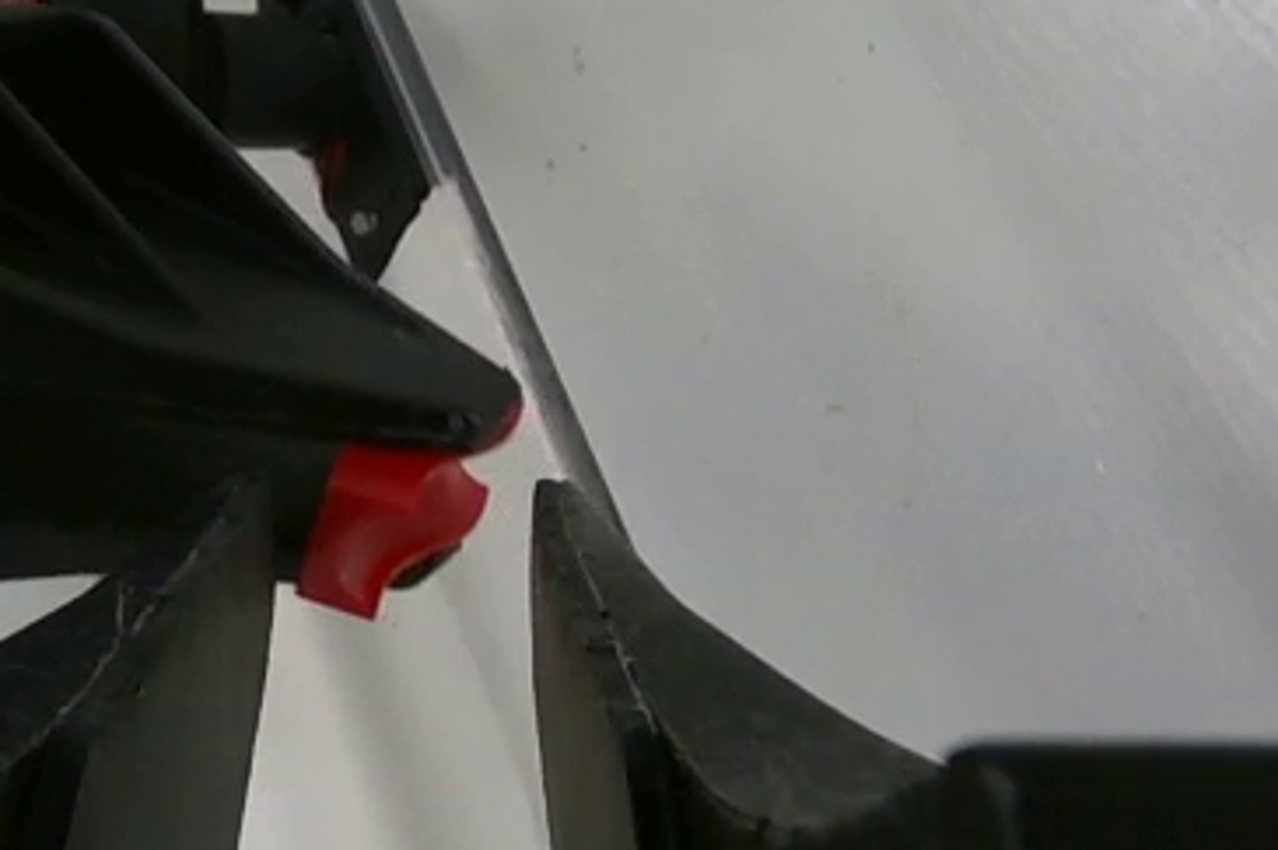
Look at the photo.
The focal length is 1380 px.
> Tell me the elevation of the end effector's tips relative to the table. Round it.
20 cm
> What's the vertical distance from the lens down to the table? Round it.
26 cm
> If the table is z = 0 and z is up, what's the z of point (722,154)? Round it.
0 cm
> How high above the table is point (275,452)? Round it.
21 cm
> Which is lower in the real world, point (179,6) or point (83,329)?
point (179,6)
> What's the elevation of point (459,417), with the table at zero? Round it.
19 cm
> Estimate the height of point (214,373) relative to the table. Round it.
22 cm
